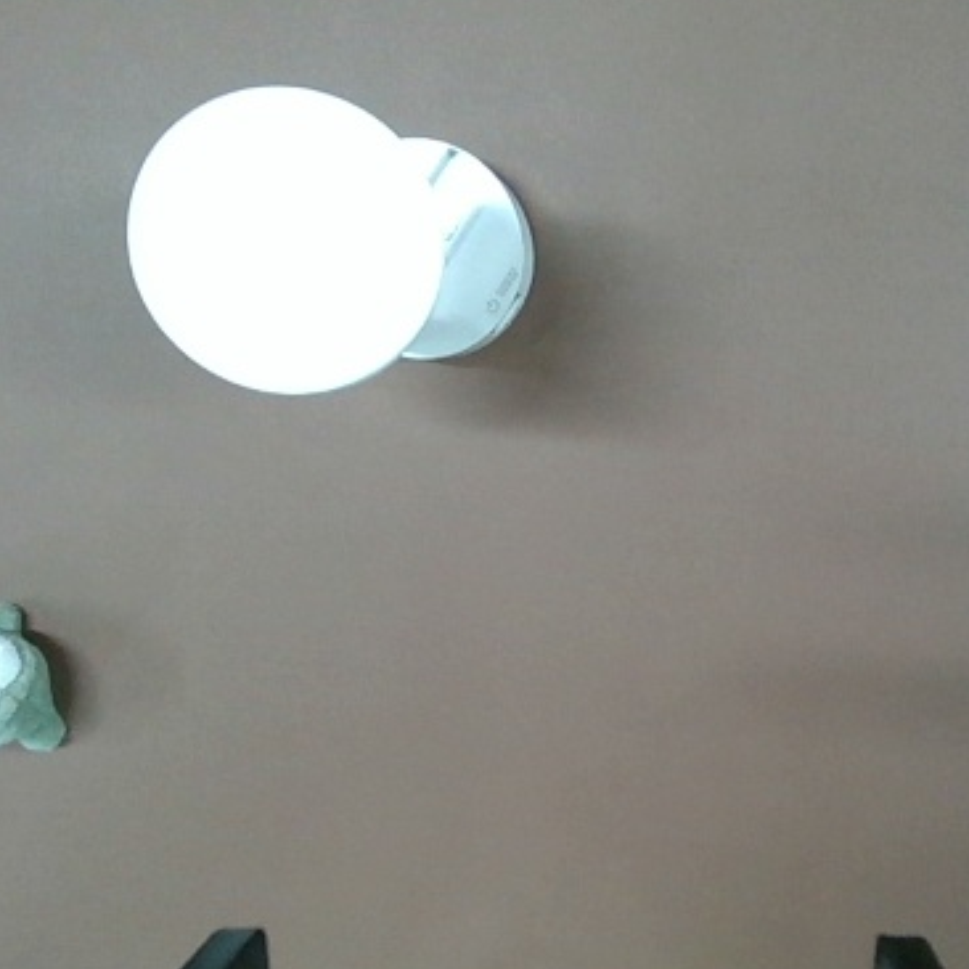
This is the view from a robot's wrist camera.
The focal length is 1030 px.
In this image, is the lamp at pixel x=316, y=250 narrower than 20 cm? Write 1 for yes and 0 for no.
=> 1
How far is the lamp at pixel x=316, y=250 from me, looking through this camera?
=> around 38.6 cm
